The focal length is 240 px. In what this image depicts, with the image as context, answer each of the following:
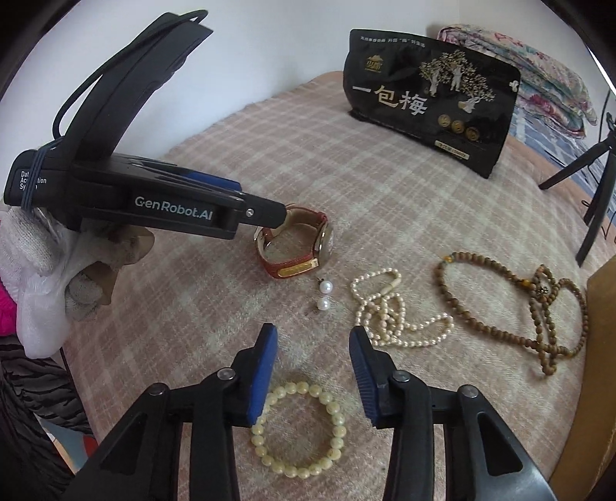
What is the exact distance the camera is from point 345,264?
17.2 centimetres

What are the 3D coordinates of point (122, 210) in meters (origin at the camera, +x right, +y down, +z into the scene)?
(-0.071, -0.022, 0.068)

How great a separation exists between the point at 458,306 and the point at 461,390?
0.090 metres

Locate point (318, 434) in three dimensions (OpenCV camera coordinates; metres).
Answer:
(0.005, 0.098, 0.115)

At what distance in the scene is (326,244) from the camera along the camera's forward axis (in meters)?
0.167

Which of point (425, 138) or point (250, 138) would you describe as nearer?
point (425, 138)

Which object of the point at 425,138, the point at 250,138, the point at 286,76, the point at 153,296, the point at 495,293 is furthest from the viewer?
the point at 286,76

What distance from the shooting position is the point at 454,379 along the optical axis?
117 mm

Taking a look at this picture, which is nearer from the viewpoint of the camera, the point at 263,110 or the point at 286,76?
the point at 263,110

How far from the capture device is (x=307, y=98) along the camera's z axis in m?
0.373

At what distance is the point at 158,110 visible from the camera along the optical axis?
270 mm

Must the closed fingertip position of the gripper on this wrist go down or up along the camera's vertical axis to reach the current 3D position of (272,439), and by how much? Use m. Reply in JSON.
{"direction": "down", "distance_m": 0.068}

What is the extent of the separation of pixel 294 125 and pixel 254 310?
0.276 metres

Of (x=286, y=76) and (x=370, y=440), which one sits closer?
(x=370, y=440)

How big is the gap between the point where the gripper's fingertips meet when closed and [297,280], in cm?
4.9

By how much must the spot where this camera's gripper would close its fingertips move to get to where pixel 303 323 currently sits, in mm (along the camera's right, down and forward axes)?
(-5, 1, 23)

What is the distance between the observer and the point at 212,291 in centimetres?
17.4

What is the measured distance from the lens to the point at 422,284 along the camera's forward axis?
0.156 m

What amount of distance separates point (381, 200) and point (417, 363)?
14.1 cm

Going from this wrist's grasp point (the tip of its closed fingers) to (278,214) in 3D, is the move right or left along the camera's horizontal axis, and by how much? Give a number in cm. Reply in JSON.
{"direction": "left", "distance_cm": 2.2}

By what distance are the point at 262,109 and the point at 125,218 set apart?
39.5cm

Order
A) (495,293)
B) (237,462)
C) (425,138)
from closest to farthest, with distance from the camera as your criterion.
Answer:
(237,462), (495,293), (425,138)

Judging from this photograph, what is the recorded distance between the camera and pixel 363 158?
0.786 ft

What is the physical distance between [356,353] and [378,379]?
0.027 m

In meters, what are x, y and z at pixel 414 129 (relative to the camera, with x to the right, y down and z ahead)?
(0.137, -0.180, 0.249)

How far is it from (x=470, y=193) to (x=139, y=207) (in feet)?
0.906

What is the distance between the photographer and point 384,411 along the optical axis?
6.4 cm
